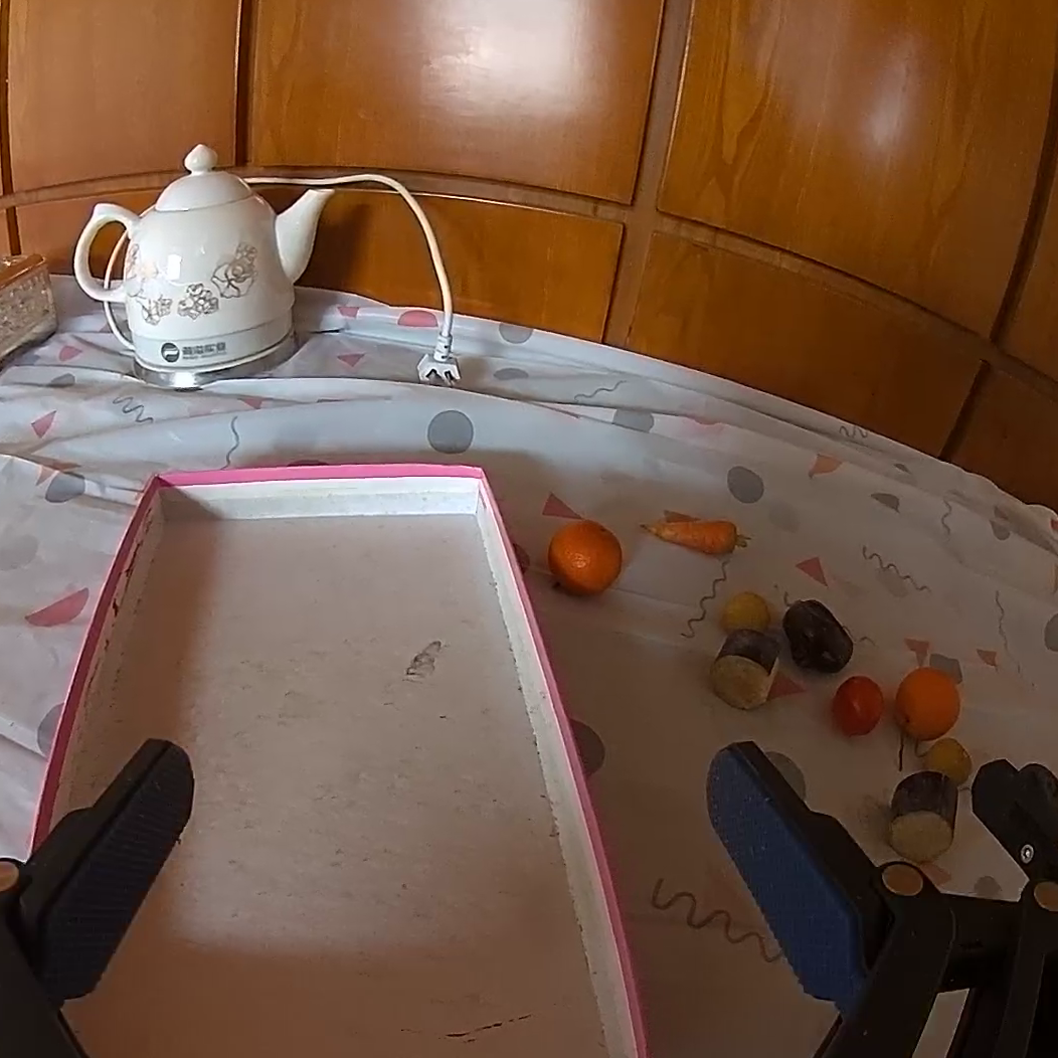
Please say which way the white teapot must be moved horizontally for it to be centred in this photo.

right

hey, in this photo is the white teapot on the left or right side of the small orange @ column 584, row 553?

left

Is the small orange @ column 584, row 553 too wide to fit between the fingers when they open to 0.02 m?

yes

When the small orange @ column 584, row 553 is moved to the white teapot, is the motion up or down in the image?

up

